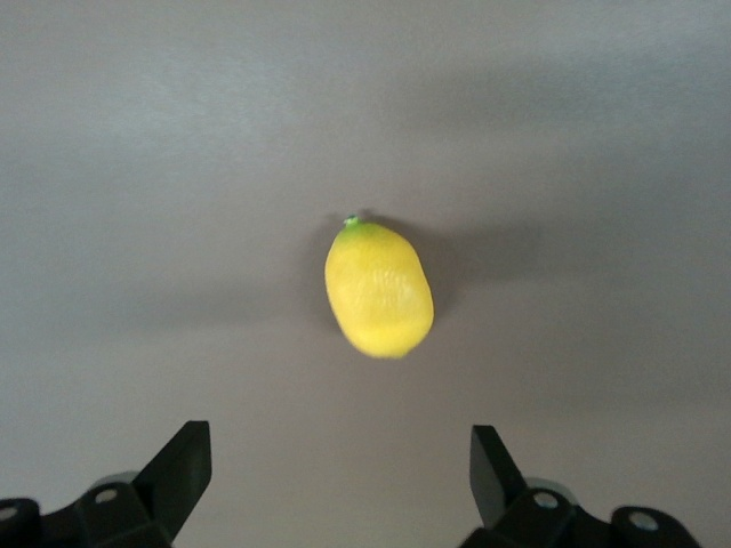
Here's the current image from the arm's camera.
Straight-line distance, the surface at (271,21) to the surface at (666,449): 0.42 m.
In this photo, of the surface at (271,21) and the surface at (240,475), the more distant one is the surface at (240,475).
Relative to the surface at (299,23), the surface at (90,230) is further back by 0.05 m.
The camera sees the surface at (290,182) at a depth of 0.29 m.
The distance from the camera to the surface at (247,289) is 0.31 m.
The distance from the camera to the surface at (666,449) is 0.35 m.
